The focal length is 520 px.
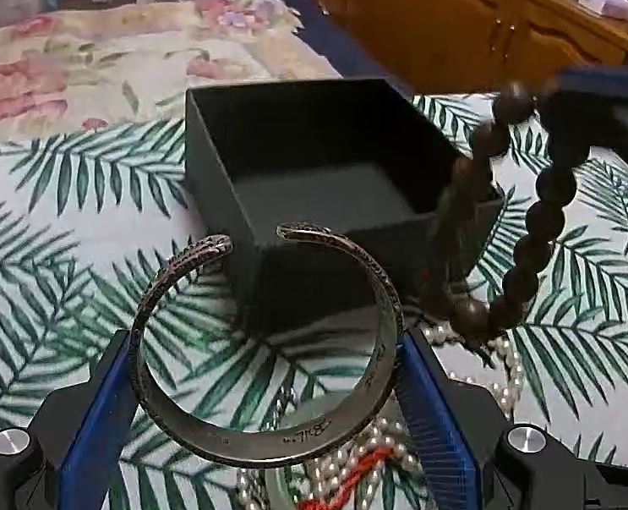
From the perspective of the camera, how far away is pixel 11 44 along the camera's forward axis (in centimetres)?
103.6

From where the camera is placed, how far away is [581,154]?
13.3 cm

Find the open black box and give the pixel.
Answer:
(322, 175)

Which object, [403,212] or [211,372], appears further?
[403,212]

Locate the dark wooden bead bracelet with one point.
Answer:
(515, 224)

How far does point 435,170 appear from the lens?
0.283 m

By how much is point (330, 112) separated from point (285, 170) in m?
0.046

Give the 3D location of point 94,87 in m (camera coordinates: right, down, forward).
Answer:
(-0.436, -0.330, 0.933)

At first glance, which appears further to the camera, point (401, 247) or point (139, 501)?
point (401, 247)

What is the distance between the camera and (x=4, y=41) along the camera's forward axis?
3.422ft

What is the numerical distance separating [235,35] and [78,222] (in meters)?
1.096

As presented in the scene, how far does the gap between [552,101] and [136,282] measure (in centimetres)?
19.6

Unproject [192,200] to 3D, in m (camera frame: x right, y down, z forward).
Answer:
(-0.069, -0.030, 0.289)

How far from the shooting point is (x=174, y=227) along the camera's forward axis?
0.271m

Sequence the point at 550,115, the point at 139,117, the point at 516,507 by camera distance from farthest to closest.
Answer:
the point at 139,117, the point at 550,115, the point at 516,507

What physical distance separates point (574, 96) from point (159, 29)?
1.263m

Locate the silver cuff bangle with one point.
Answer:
[264,342]

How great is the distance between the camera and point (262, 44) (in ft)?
3.940

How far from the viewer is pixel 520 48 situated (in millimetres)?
1322

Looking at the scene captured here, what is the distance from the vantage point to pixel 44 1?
5.241 ft
